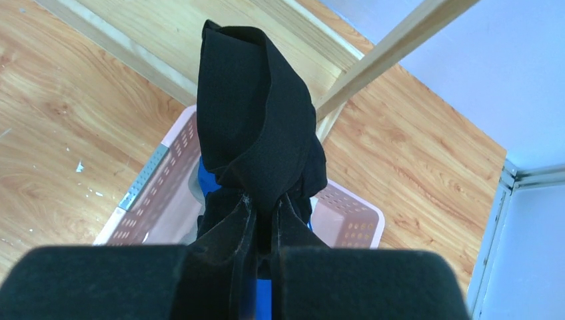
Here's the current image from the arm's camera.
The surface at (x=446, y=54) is 8 cm above the table.
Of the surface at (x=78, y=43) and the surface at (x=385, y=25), the surface at (x=78, y=43) is lower.
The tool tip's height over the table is 27 cm.
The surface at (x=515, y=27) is 18 cm above the table.
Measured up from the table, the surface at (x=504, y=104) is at 8 cm.
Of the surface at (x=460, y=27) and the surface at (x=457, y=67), the surface at (x=457, y=67) is lower.
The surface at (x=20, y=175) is 0 cm above the table.
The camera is 42 cm above the table.
